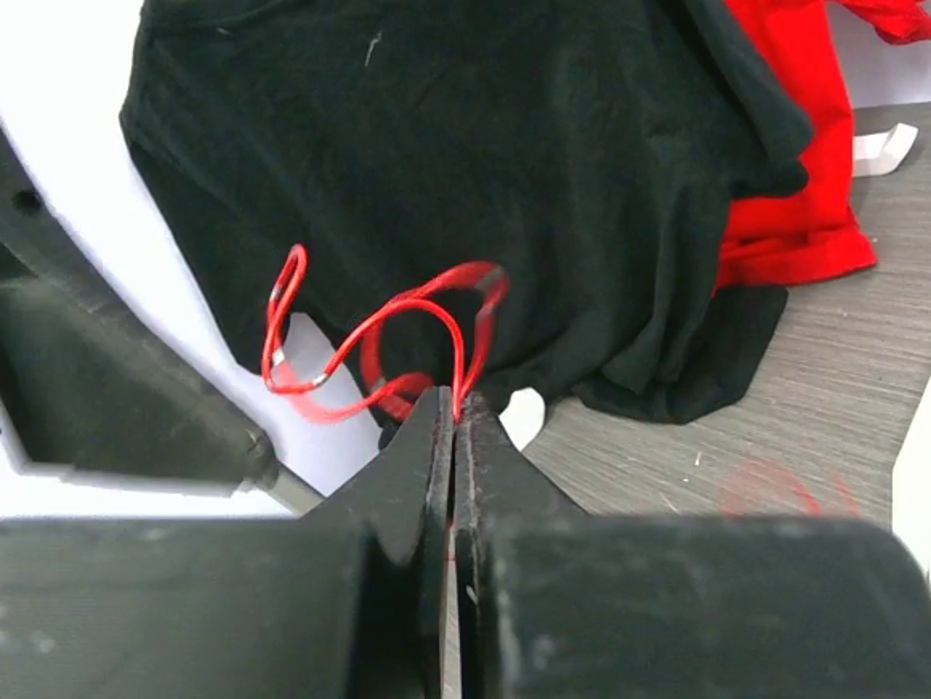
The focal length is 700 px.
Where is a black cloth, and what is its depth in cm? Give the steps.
Location: (457, 96)
Edges: (124, 129), (801, 186)
Apparent size = √((801 − 124)² + (186 − 129)²) = 679 px
True size ≈ 46.9 cm
Distance = focal length × true size / apparent size = 700 × 46.9 / 679 = 48.4 cm
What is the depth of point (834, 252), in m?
0.50
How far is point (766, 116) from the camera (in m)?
0.37
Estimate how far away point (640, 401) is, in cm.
51.9
